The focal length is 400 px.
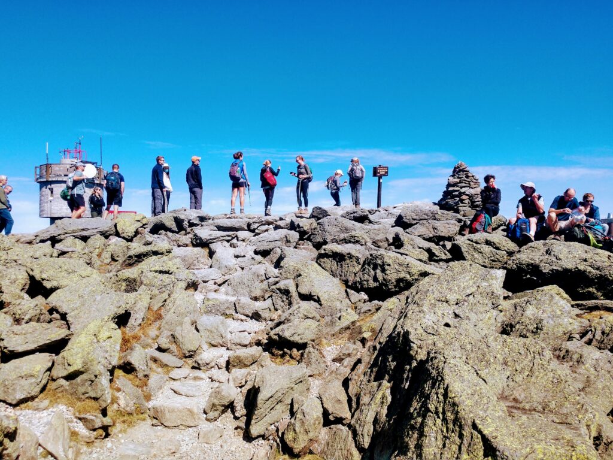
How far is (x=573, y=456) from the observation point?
590 centimetres

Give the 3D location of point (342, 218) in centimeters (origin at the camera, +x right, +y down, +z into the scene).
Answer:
(185, -57, 2048)

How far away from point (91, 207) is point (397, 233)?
1817 centimetres

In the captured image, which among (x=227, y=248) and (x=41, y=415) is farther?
(x=227, y=248)

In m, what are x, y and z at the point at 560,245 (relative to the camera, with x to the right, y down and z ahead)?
(9.51, 0.57, 14.83)

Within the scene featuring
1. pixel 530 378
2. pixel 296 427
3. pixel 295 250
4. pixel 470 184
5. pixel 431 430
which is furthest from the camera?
pixel 470 184

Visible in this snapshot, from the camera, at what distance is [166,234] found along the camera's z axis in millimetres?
21922

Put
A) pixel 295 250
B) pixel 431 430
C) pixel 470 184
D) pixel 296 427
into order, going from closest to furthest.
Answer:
pixel 431 430, pixel 296 427, pixel 295 250, pixel 470 184

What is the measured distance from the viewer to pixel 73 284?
14383 millimetres

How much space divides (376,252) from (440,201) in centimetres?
1567

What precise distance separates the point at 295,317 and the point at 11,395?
8.20 m

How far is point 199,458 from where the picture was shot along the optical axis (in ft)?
33.7

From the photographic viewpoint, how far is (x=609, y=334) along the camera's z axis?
10516 mm

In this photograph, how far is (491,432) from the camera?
6.31 m

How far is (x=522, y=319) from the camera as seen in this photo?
37.0 ft

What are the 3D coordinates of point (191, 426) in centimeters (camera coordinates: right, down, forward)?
(-325, 555, 1116)

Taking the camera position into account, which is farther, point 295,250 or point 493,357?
point 295,250

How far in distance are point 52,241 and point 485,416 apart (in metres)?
21.6

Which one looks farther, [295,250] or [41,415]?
[295,250]

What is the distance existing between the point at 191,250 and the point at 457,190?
19091mm

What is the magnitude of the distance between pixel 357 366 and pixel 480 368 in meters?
3.84

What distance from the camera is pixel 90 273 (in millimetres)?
15680

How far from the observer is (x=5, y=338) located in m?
11.4
